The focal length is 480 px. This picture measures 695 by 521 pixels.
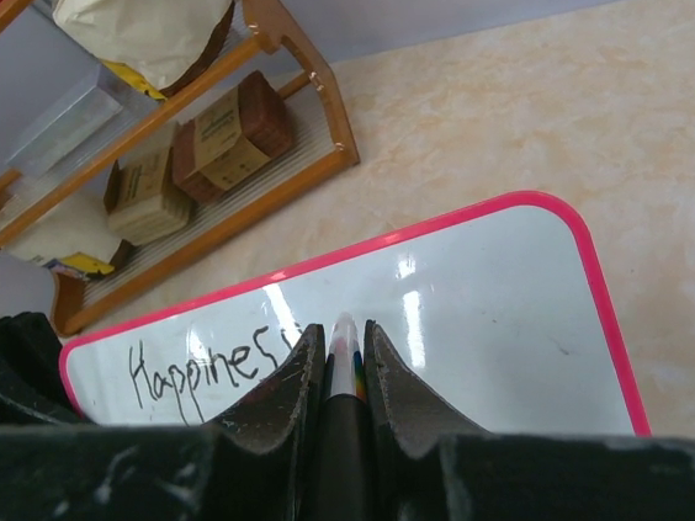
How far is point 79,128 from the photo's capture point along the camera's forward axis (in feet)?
1.85

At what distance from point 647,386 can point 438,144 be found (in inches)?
11.37

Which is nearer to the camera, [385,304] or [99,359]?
[385,304]

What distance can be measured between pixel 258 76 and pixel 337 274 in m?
0.42

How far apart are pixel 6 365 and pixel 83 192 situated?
342 mm

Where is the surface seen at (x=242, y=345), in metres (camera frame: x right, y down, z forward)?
(-0.058, 0.047, 0.269)

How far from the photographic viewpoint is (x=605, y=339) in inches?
7.40

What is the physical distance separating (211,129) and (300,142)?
0.356 ft

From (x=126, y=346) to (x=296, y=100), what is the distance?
0.42 m

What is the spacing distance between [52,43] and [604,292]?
885mm

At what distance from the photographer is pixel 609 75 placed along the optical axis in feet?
1.35

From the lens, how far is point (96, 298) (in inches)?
27.12

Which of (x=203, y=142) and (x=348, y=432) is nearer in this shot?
(x=348, y=432)

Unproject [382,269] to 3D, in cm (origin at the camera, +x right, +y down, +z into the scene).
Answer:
(1.6, 0.4, 22.4)

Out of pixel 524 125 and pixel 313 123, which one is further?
pixel 313 123

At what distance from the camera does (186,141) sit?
0.61m

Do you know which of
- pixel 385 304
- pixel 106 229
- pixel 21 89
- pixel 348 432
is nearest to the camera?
pixel 348 432

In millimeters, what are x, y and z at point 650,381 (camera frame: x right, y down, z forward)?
(193, 77, 298)

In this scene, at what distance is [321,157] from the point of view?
0.55m

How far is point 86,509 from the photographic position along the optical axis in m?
0.03

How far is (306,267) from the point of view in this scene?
0.795 ft

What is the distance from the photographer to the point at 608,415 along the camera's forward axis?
192 mm

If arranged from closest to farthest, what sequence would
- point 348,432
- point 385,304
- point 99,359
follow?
point 348,432
point 385,304
point 99,359
